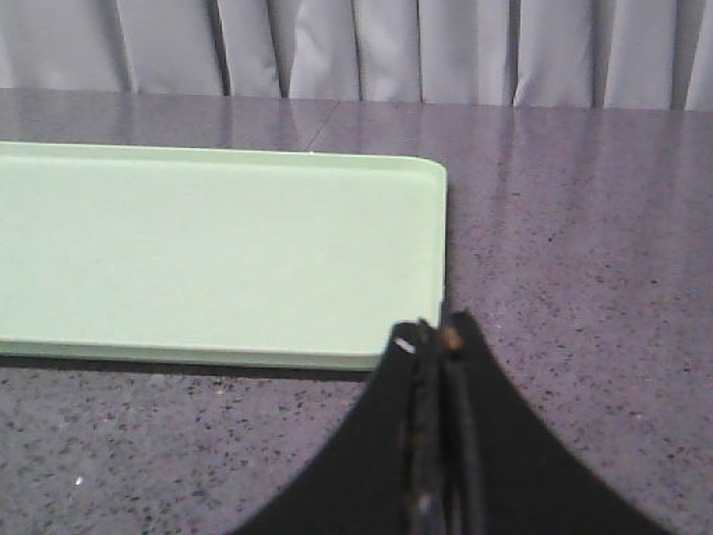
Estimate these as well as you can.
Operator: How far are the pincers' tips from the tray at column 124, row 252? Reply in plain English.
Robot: 32.0cm, roughly.
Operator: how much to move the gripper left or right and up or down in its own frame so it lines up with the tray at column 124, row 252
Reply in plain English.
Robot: You'd move 17.2cm left and 10.1cm down.
